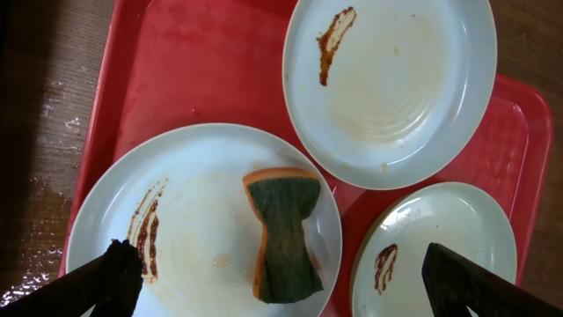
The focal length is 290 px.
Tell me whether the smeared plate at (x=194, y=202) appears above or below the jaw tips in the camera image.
above
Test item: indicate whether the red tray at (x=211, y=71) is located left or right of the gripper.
left
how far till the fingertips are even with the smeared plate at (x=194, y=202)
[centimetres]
10.2 centimetres
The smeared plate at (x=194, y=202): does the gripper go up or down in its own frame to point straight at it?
down
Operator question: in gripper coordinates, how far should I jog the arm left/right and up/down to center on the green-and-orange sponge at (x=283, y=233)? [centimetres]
right by 0.2 centimetres; down by 6.2 centimetres
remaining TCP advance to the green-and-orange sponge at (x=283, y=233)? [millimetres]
85 millimetres
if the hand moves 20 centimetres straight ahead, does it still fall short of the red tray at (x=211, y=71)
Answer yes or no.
no
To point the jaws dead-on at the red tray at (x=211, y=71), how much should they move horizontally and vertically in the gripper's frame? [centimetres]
left by 5.0 centimetres; up by 3.8 centimetres
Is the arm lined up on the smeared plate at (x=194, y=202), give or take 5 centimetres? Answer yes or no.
no
